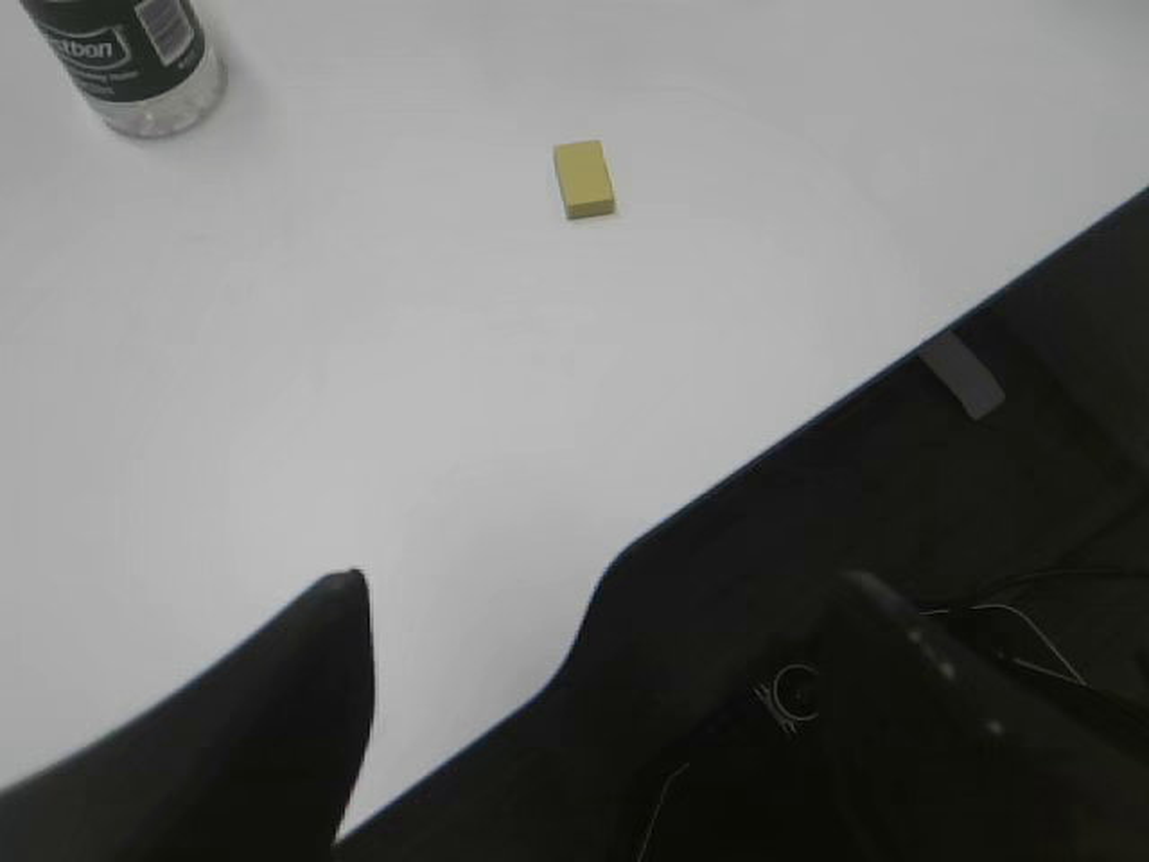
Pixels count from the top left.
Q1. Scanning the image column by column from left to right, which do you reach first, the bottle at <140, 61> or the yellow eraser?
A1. the bottle

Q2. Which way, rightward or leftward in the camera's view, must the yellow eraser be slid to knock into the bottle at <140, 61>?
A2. leftward

